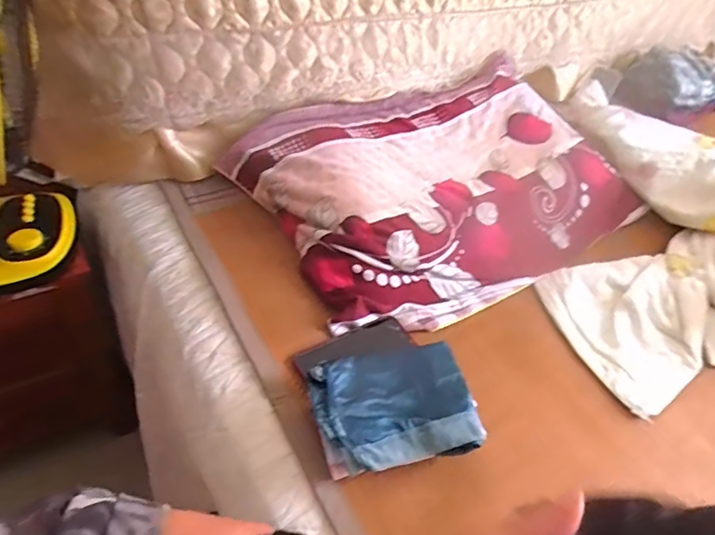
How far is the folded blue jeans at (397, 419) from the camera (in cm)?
60.2
